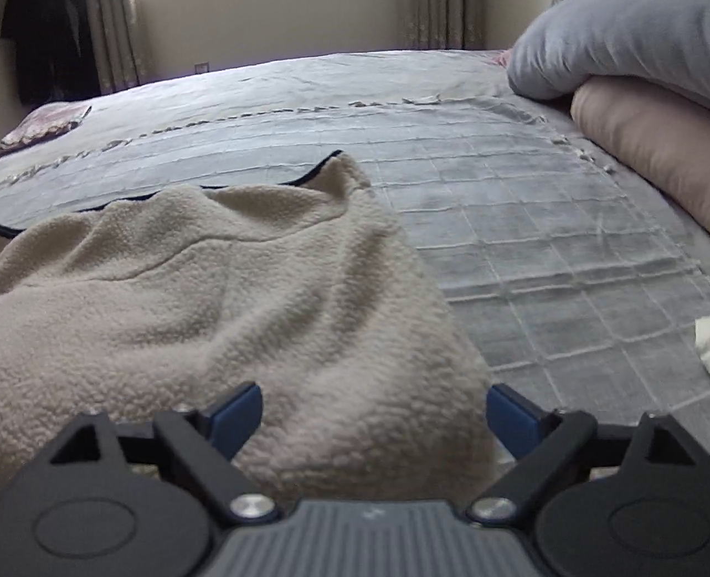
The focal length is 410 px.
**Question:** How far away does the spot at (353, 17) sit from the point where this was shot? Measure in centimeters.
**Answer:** Close to 186.6 centimeters.

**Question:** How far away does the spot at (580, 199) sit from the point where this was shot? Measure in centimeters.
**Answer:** Close to 41.7 centimeters.

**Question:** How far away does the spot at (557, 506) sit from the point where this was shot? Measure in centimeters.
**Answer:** Close to 5.2 centimeters.

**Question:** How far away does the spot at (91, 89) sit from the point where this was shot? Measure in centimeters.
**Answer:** Close to 169.6 centimeters.

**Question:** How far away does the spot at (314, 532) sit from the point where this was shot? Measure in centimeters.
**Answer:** Close to 5.1 centimeters.

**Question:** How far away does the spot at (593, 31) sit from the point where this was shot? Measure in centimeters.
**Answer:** Close to 44.2 centimeters.

